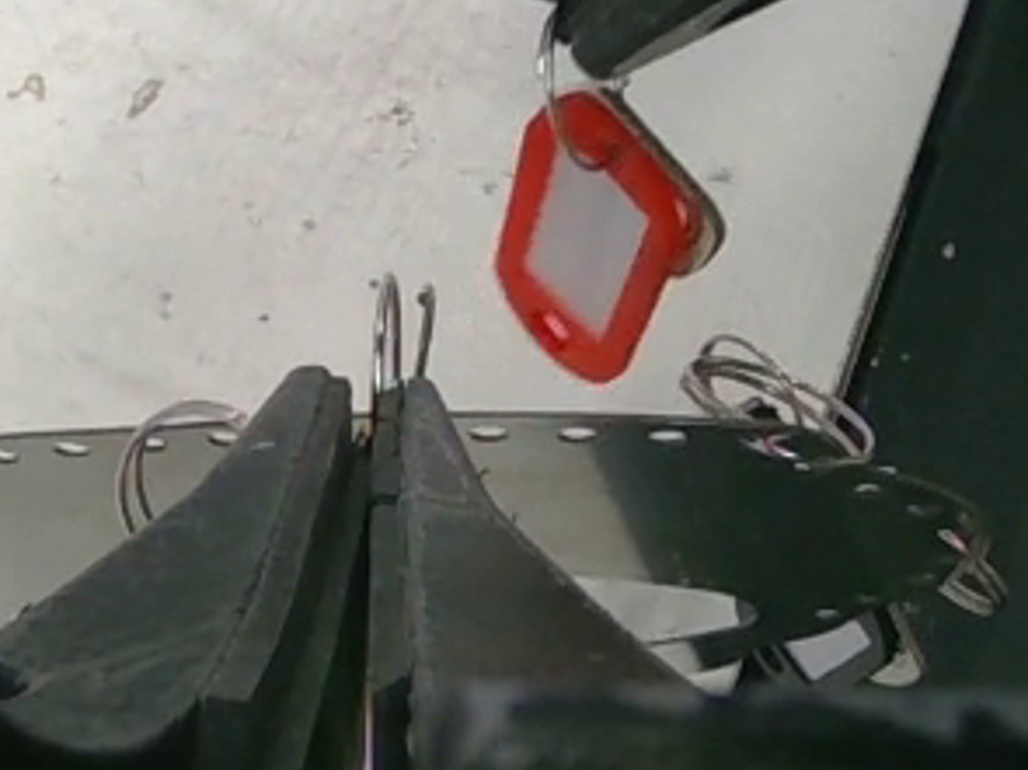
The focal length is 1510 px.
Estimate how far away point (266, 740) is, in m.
0.08
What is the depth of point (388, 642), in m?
0.08
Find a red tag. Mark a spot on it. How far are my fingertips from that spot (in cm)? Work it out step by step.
Where the fingertips would meet: at (368, 403), depth ~ 14.9 cm
Red tag: at (608, 221), depth ~ 15.6 cm
Forward = object depth - fingertip depth = 15.6 - 14.9 = 0.7 cm
Right of the fingertips ~ 2.5 cm
Down from the fingertips ~ -1.8 cm
Distance = sqrt(forward**2 + right**2 + down**2) = sqrt(0.7**2 + 2.5**2 + (-1.8)**2) = 3.2 cm
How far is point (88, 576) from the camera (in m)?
0.09
